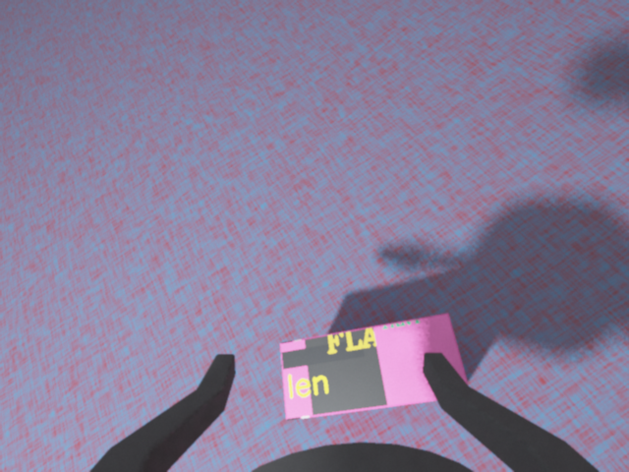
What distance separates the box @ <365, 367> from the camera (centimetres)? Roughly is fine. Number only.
20

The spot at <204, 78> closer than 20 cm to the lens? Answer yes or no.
no

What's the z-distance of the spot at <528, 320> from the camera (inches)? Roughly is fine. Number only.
11

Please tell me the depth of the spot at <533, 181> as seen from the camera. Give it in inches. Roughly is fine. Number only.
12

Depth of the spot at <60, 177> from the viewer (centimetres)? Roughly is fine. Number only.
47

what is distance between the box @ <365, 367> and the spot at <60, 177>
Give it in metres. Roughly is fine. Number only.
0.46

